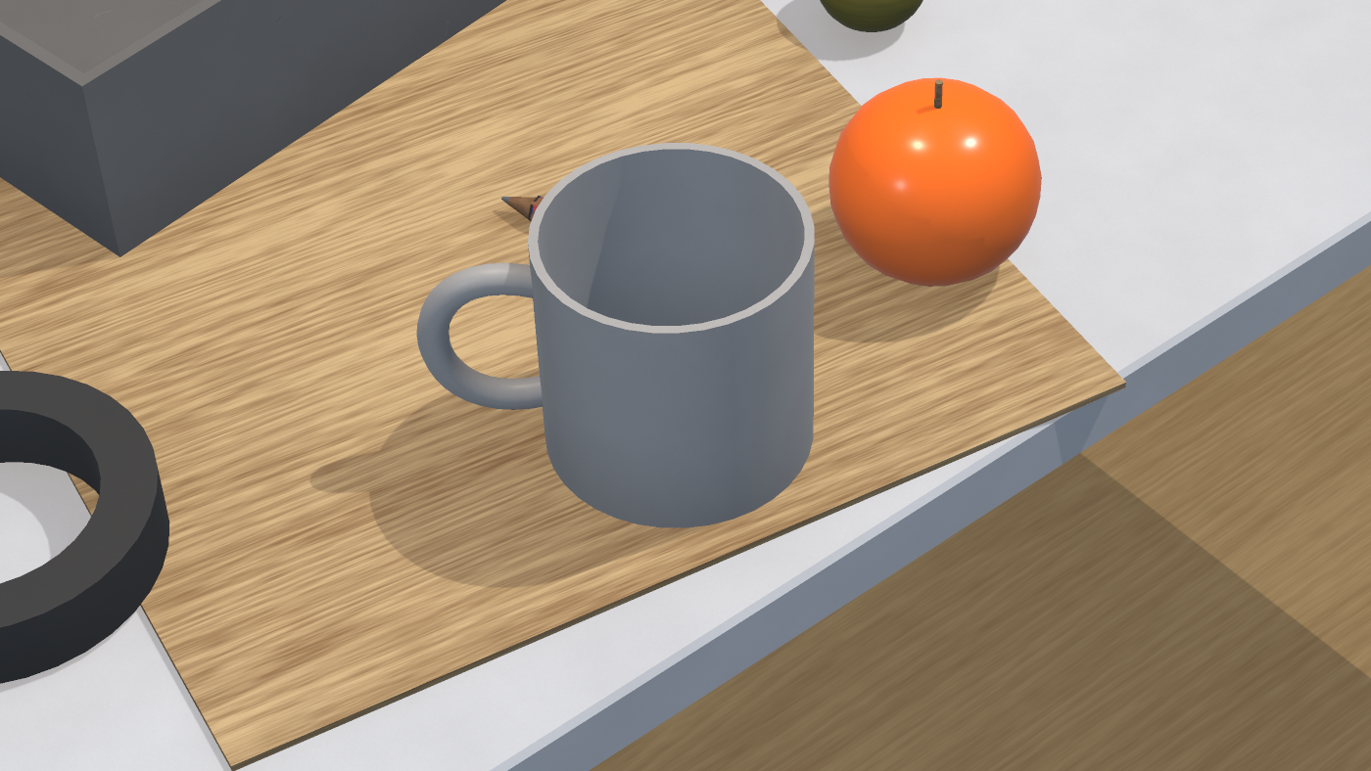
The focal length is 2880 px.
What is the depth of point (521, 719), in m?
0.845
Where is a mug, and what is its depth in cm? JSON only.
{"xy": [658, 387], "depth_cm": 85.1}
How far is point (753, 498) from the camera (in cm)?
89.4
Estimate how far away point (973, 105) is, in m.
0.937
